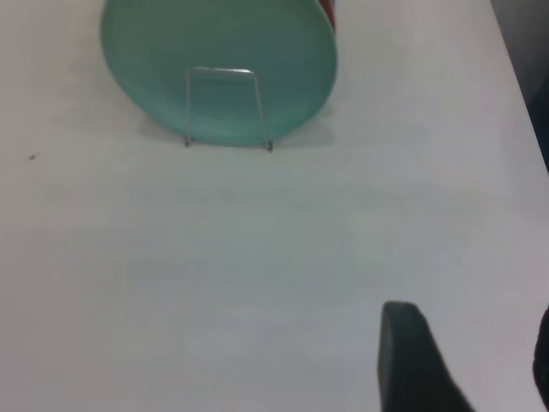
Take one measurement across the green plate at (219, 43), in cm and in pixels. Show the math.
Actual size ≈ 20.7 cm
Opposite edges: (113, 75), (335, 75)
Apparent size = 335 − 113 = 222 px
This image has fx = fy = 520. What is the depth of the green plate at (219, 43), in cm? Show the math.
Distance from the camera = focal length × actual size ÷ apparent size = 520 × 20.7 ÷ 222 = 48.5 cm
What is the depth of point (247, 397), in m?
0.407
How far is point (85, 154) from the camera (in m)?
0.524
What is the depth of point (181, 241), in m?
0.476
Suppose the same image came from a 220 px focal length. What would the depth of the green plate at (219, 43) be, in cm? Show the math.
Distance from the camera = focal length × actual size ÷ apparent size = 220 × 20.7 ÷ 222 = 20.5 cm
